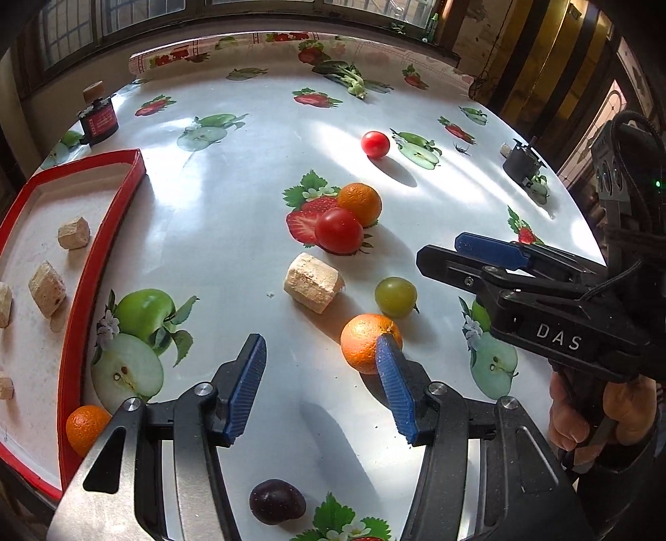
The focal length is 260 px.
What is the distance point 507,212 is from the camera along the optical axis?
26.6 centimetres

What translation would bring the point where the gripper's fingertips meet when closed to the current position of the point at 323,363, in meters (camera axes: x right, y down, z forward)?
(0.002, 0.019, 0.016)

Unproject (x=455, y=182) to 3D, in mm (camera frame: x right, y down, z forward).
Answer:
(167, -112, 271)

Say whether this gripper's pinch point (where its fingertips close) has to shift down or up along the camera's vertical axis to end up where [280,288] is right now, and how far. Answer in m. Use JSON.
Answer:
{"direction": "up", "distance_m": 0.025}

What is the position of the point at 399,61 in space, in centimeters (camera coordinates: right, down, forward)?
(20.0, -53.5, 46.0)

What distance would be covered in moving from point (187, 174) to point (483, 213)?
1.062 ft

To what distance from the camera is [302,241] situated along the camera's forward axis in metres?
0.188

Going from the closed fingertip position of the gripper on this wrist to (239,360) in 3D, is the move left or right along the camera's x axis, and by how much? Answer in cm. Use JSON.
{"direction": "left", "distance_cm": 3.2}

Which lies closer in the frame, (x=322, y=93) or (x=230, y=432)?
(x=230, y=432)

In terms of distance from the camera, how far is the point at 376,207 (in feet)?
0.607

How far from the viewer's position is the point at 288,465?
11.2 cm

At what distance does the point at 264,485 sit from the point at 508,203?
400 millimetres

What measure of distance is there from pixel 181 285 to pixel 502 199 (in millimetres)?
383

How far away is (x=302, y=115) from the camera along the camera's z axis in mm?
293

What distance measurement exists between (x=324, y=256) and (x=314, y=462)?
0.137 metres

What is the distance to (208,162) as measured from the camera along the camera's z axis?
222 mm

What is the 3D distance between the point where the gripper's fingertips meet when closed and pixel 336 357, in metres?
0.027

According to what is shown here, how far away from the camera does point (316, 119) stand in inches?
11.42

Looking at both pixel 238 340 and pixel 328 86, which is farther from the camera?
pixel 328 86

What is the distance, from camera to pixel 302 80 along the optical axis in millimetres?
381

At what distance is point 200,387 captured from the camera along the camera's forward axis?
0.076 metres

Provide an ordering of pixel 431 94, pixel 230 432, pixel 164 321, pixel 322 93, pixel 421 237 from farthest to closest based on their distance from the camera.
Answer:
pixel 431 94
pixel 322 93
pixel 421 237
pixel 164 321
pixel 230 432

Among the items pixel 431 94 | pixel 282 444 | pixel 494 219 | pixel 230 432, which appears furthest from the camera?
pixel 431 94

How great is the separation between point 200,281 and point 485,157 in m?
0.456

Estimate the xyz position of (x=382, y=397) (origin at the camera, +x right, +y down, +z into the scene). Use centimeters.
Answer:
(3.8, 7.6, 14.0)

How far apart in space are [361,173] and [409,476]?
10.20 inches

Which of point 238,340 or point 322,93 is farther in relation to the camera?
point 322,93
